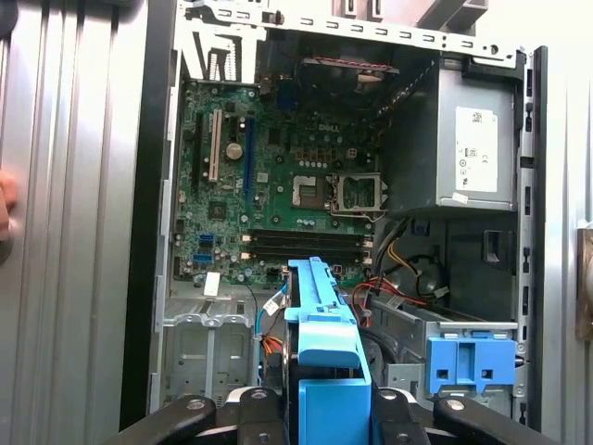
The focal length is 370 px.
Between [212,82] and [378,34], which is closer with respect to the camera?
[378,34]

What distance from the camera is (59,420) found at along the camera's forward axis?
425mm

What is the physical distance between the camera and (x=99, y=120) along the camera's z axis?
0.445m

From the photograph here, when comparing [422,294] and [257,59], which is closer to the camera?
[257,59]

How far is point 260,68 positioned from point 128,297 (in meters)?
0.277

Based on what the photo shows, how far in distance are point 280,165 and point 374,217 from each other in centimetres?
13.5

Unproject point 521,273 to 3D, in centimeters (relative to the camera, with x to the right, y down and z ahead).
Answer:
(20.6, 4.2, 33.2)

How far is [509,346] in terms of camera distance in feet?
1.065

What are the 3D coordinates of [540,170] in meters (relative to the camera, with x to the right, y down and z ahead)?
(0.225, -0.053, 0.334)

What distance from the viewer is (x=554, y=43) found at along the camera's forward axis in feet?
1.765

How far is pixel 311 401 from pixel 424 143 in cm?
31.0

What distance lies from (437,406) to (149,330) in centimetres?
23.4

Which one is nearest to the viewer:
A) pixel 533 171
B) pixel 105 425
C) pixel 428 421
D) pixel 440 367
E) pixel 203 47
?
pixel 428 421

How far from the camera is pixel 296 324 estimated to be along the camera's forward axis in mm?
140

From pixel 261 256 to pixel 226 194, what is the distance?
0.285 feet

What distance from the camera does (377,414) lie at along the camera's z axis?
10.2cm

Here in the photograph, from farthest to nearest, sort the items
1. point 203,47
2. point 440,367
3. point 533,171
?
point 203,47, point 533,171, point 440,367

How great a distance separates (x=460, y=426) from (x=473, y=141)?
303 millimetres

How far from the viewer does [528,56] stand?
34.3cm

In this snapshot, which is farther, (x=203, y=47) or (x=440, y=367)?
(x=203, y=47)

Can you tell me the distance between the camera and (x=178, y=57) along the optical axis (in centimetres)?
29.7

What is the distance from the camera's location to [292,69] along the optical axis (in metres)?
0.392

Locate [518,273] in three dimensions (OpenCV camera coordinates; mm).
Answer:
(204, 43, 334)
